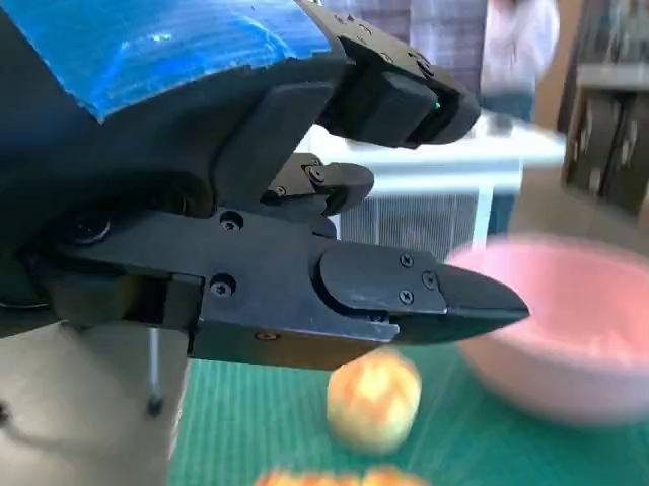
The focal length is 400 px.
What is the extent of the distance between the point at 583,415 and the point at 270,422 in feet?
0.790

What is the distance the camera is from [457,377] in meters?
0.358

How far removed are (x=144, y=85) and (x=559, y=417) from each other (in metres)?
0.365

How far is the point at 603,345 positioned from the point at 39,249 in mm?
441

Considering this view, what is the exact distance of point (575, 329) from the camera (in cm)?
38.7

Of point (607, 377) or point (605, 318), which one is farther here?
point (605, 318)

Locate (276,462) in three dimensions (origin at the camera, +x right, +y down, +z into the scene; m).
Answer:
(-0.035, 0.162, 0.295)

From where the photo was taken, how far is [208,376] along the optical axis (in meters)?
0.379

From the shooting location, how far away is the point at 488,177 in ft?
3.127

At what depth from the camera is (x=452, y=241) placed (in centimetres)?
109.8

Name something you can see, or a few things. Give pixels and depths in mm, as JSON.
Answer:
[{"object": "bun", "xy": [373, 395], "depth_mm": 292}]

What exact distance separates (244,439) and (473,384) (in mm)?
200

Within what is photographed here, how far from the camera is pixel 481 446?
29.9cm

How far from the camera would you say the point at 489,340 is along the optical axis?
30.4 centimetres

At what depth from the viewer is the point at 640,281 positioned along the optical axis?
35.6 centimetres

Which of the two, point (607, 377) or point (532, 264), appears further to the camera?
point (532, 264)

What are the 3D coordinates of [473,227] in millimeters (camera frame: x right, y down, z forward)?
(400, -49, 1059)
